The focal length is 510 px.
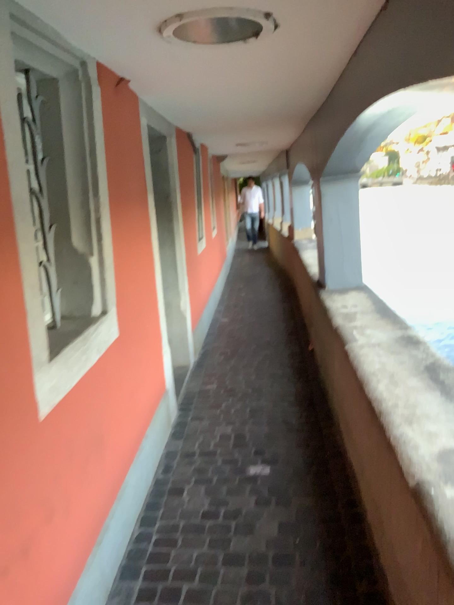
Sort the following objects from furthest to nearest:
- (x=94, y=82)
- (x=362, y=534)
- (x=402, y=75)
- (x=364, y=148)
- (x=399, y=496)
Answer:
(x=364, y=148)
(x=362, y=534)
(x=94, y=82)
(x=399, y=496)
(x=402, y=75)

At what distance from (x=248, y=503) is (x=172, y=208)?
2.40 metres

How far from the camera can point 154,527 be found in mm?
2180

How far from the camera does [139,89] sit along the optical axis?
253 centimetres

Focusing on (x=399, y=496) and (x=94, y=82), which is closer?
(x=399, y=496)

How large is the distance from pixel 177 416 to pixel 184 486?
2.72 ft

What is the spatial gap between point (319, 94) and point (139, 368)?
73.1 inches

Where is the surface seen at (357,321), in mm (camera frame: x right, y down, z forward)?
(761, 148, 2938)

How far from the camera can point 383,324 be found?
290 centimetres

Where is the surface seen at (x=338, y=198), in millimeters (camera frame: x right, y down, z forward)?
(863, -749, 3893)

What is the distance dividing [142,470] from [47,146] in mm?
1485

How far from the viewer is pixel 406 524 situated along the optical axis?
1.54 metres

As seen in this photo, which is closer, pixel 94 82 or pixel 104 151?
pixel 94 82

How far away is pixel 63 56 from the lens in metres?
1.77

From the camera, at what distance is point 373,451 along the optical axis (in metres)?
1.91

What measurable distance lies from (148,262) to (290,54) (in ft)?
3.95

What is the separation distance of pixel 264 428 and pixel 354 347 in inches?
34.0

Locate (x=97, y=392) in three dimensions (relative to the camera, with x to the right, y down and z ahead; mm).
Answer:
(-488, 365, 1916)

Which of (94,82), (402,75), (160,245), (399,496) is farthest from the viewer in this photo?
(160,245)

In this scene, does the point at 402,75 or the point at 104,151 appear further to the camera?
the point at 104,151

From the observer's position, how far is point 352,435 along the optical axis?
2480 millimetres

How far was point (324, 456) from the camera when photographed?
2.71 meters

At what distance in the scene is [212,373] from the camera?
4133 mm
